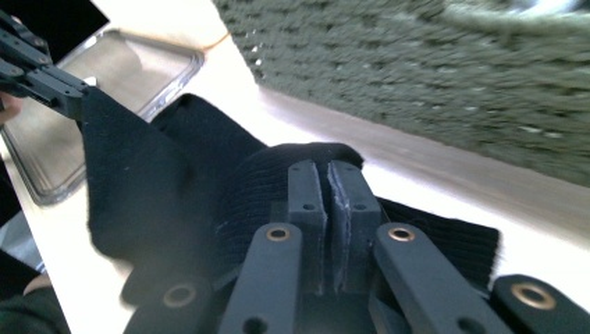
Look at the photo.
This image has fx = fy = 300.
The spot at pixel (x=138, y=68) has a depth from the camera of 14 inches.
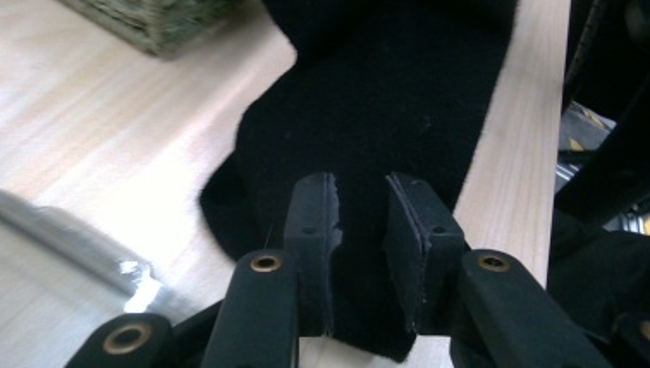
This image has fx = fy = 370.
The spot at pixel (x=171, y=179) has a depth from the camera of 6 inches.
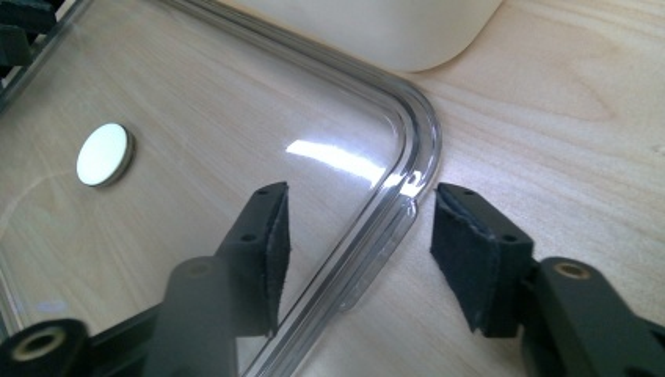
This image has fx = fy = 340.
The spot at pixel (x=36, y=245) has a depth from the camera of 7 inches.
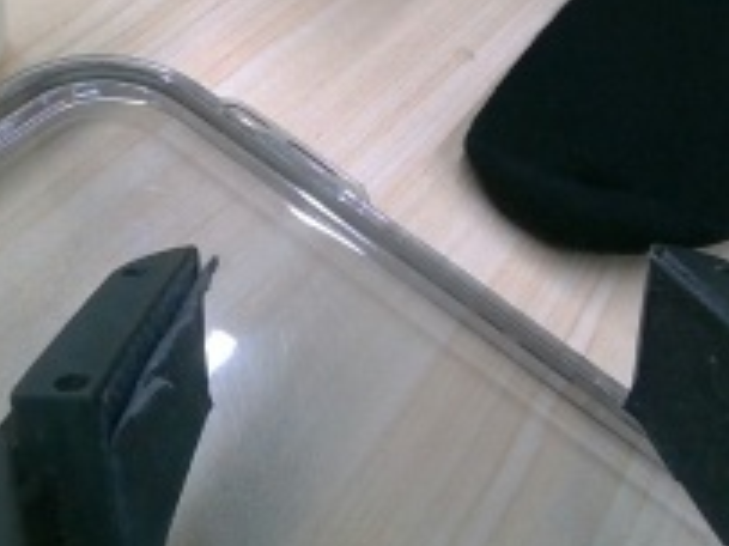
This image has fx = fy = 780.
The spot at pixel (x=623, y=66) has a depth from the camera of 9 inches.
